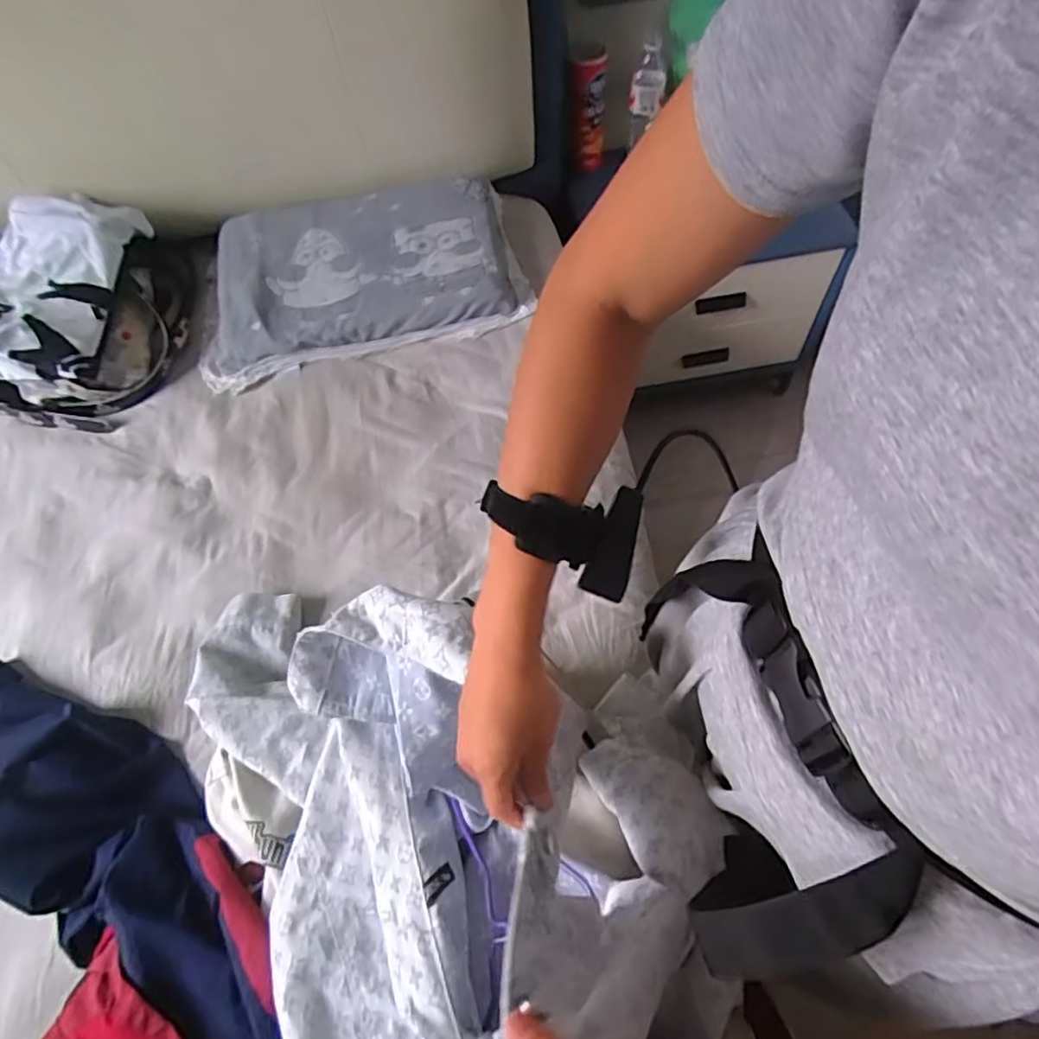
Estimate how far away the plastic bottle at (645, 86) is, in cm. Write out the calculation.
Edges: (655, 36), (636, 144)
Physical span ~ 20.9 cm
Span in the image = sqrt((655 - 636)**2 + (144 - 36)**2) = 110 px
Focal length ~ 630 px
Depth = focal length * physical span / span in the image = 630 * 20.9 / 110 = 119.7 cm
